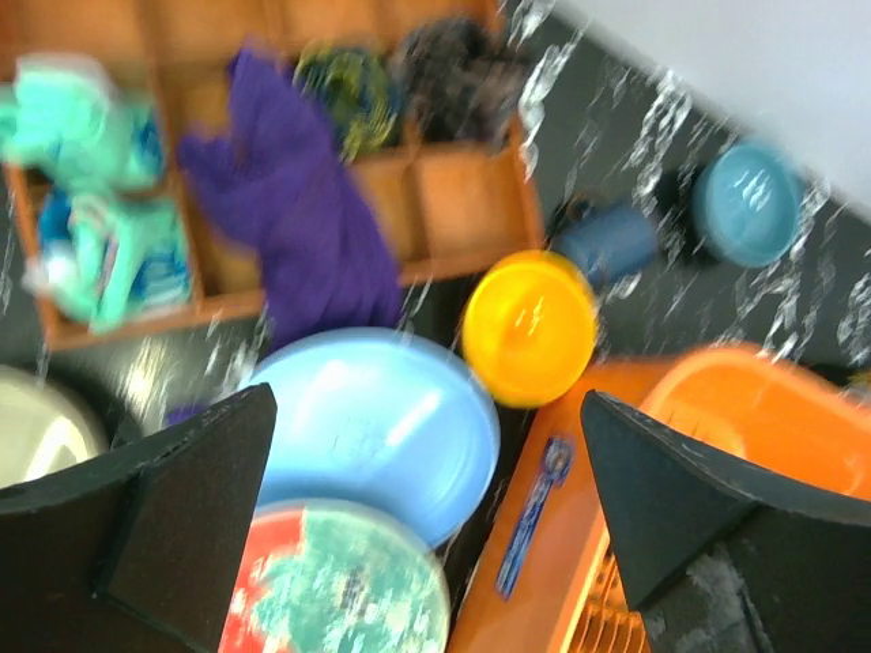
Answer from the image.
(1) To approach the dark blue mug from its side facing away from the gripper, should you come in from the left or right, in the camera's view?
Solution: right
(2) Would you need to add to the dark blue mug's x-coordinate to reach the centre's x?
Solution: no
